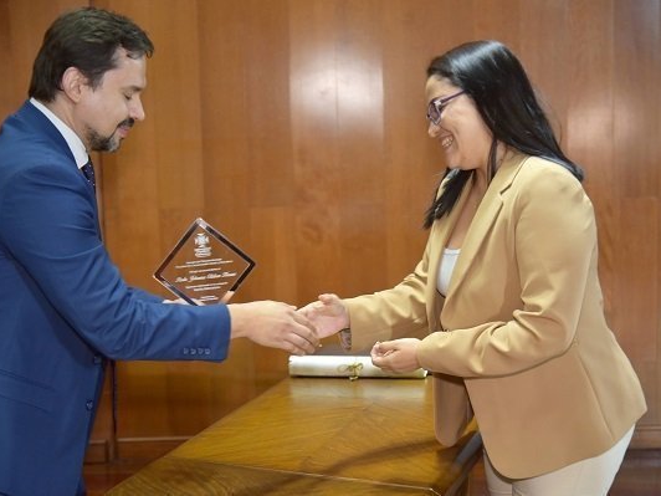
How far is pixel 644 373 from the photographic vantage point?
13.5ft

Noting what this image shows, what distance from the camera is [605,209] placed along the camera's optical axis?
4048mm

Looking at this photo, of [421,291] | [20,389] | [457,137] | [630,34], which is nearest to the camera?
[20,389]

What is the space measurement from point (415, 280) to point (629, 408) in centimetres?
79

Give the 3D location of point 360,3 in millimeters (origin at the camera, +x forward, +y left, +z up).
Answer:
(3971, -157, 1259)

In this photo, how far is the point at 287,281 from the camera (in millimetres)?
4144

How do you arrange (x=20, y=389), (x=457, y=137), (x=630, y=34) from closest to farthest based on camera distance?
1. (x=20, y=389)
2. (x=457, y=137)
3. (x=630, y=34)

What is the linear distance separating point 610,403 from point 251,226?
259cm

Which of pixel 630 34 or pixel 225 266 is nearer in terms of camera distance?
pixel 225 266

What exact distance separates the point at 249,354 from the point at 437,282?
226cm

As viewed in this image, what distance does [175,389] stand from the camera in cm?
426

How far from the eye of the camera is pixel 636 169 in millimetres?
4025

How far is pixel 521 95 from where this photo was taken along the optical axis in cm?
190

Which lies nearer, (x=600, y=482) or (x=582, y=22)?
(x=600, y=482)

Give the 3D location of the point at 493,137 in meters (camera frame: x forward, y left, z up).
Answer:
(2.00, -0.42, 0.29)

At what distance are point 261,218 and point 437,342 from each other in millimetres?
2352

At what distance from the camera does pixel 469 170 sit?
7.36 feet

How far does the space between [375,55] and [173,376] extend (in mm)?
2049

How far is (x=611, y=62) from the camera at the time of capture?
3.96 meters

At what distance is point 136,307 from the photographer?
6.01ft

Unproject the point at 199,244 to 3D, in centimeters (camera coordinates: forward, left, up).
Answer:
(251, 43, 1)

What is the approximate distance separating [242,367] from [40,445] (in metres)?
2.57

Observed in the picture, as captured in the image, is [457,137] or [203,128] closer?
[457,137]
